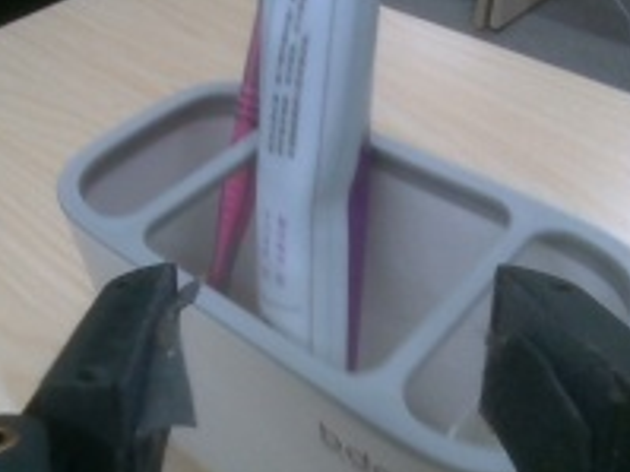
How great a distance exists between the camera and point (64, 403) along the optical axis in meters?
0.067

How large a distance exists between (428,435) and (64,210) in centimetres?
11.0

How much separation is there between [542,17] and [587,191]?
158.0 centimetres

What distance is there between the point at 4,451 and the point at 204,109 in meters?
0.169

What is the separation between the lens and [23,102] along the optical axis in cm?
42.2

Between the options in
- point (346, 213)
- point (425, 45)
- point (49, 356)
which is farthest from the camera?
point (425, 45)

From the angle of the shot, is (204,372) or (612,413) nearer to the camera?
(612,413)

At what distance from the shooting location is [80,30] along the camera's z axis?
0.487 meters

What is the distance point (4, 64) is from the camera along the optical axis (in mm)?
453

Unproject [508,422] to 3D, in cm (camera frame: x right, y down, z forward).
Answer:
(2.6, 2.5, 9.3)

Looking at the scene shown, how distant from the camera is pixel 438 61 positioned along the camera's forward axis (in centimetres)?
45.1

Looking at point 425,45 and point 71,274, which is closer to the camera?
point 71,274

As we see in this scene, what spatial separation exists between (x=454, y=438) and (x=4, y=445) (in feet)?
0.293

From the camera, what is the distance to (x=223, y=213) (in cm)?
20.0

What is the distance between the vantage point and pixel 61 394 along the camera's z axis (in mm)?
67

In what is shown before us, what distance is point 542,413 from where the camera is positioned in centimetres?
8.3

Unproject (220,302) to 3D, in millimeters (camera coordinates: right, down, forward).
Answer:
(-22, 15, 155)

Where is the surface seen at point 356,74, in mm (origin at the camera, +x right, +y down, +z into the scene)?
(10, -40, 177)

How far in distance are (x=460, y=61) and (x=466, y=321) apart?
1.069 ft

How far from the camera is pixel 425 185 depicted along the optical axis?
0.194 meters

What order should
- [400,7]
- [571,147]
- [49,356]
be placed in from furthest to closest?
[400,7], [571,147], [49,356]

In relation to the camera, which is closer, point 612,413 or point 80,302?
point 612,413

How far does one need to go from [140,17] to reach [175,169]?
0.320 m
